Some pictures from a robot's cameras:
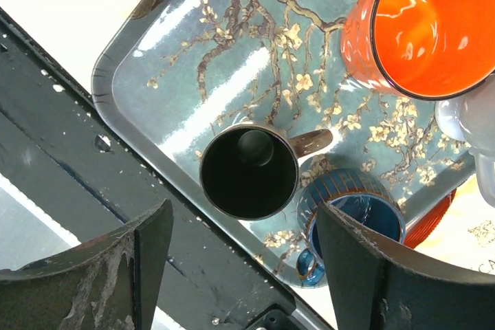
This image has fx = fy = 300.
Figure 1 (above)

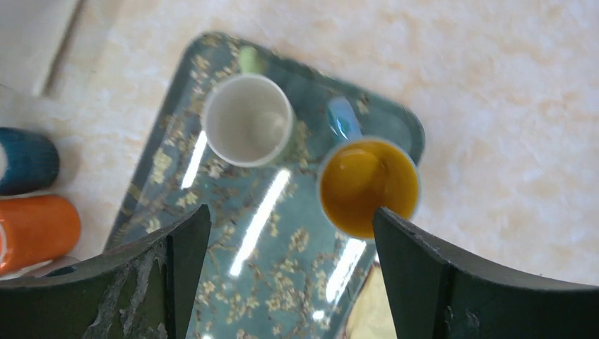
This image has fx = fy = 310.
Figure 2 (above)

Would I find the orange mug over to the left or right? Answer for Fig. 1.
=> right
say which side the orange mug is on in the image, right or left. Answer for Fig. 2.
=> left
